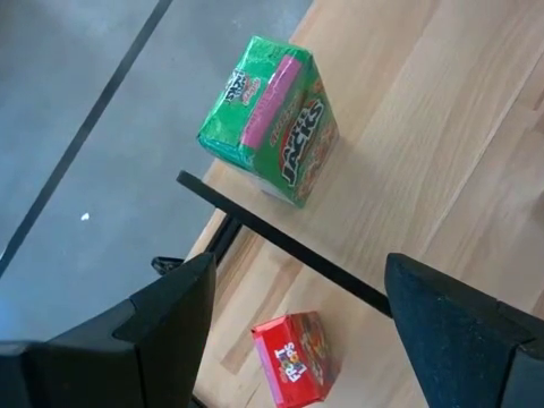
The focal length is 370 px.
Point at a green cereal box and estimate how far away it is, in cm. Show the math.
Pixel: (268, 130)
Opposite edges: (249, 172), (310, 53)
Span in pixels = sqrt((310 - 249)^2 + (172 - 53)^2) = 134 px
Real span: about 7.3 cm
Distance from the camera = focal length * real span / span in pixels = 370 * 7.3 / 134 = 20.2 cm
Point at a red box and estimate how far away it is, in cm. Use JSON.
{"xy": [300, 367], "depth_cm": 30.3}
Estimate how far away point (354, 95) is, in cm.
31.2
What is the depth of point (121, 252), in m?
1.558
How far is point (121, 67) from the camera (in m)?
1.764
